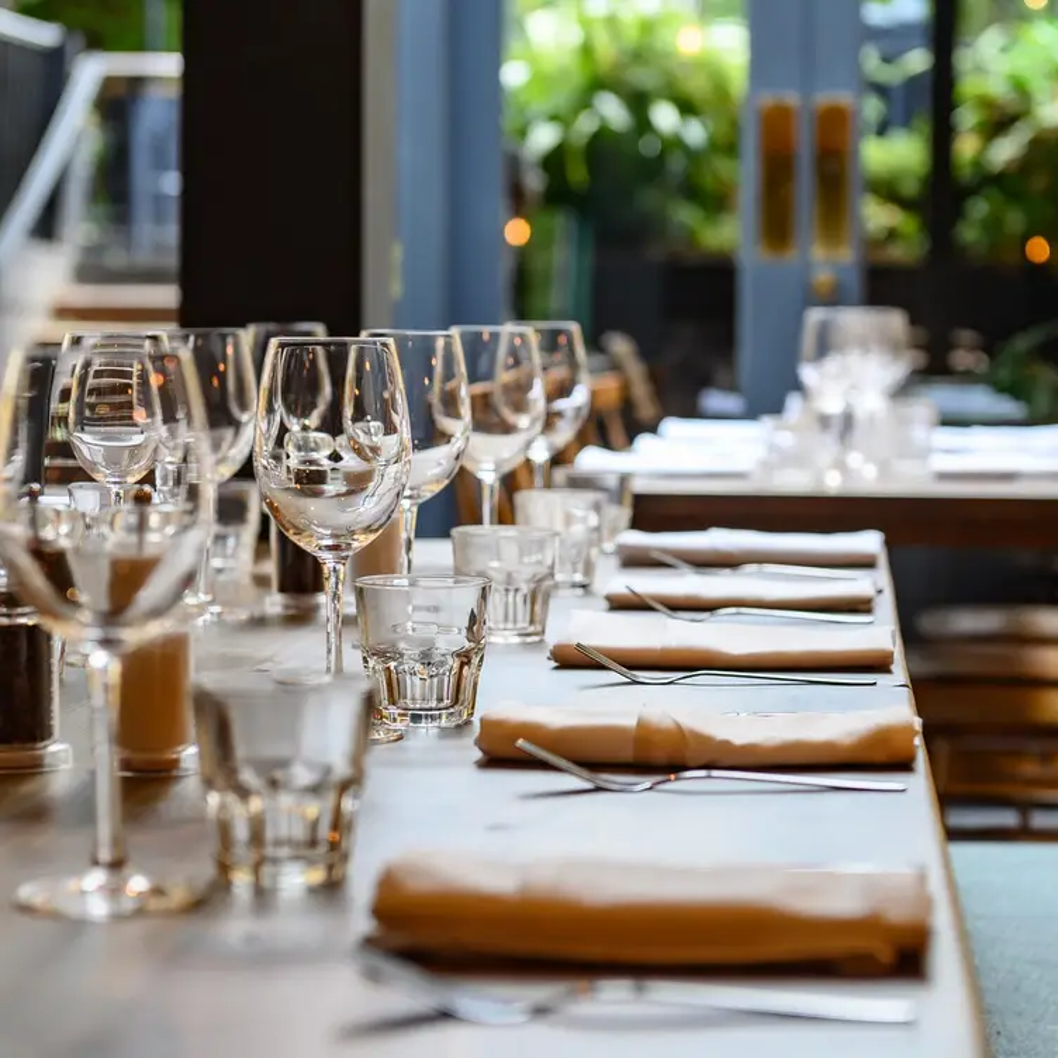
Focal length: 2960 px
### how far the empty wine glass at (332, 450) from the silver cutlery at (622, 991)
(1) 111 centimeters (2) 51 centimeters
2

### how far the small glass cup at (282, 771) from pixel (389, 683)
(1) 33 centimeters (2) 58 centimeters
1

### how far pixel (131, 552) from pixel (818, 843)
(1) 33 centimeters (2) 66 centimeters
1

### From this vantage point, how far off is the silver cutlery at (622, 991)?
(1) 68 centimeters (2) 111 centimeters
2

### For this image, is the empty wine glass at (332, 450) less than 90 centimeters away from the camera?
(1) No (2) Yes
1

